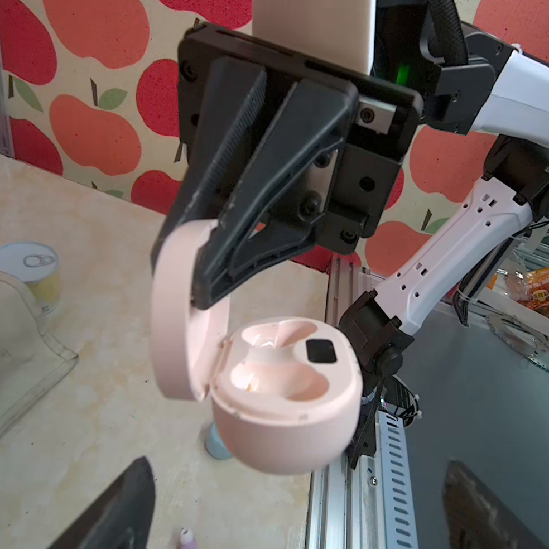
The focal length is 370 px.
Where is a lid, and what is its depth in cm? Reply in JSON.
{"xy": [183, 314], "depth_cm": 8.4}
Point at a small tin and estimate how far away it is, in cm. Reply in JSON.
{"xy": [27, 270], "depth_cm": 46.0}
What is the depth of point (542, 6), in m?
0.55
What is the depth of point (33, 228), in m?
0.60
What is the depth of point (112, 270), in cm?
58.9
